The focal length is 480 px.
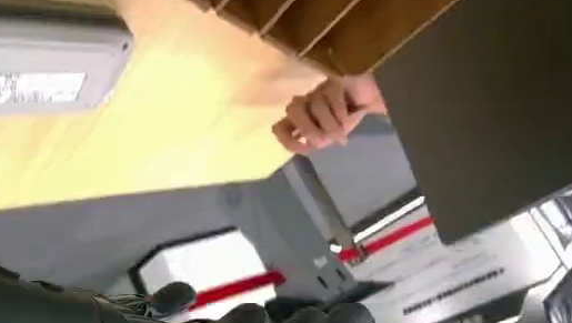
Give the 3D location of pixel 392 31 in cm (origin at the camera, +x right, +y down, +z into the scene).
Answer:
(5.1, -6.2, 24.2)

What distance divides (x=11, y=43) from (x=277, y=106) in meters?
0.374

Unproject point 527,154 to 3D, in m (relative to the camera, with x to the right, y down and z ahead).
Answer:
(0.130, -0.003, 0.271)

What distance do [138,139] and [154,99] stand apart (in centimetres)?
6.5

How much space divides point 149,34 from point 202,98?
0.448 ft

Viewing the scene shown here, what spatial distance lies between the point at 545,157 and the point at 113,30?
0.881 ft

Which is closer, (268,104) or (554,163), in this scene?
(554,163)

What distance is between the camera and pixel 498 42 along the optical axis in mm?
301

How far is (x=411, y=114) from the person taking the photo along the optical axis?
33.4cm

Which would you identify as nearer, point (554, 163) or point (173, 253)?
point (554, 163)

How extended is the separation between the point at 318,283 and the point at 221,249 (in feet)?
8.346

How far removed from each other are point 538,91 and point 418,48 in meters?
0.091

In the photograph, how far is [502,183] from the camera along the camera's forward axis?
0.906ft

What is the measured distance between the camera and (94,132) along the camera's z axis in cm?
43.1

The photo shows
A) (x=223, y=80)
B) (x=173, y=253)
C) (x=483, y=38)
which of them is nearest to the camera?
(x=483, y=38)

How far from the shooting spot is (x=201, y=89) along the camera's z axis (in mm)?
478

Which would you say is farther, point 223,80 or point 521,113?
point 223,80

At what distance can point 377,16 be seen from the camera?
247 mm

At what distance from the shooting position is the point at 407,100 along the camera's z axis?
34.0 centimetres

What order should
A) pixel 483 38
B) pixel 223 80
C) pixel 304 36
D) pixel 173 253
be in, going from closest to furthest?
1. pixel 304 36
2. pixel 483 38
3. pixel 223 80
4. pixel 173 253

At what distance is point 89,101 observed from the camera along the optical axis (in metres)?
0.356

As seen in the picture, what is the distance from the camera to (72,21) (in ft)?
0.958

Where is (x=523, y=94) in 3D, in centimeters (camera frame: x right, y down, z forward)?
(13.2, -3.7, 28.1)
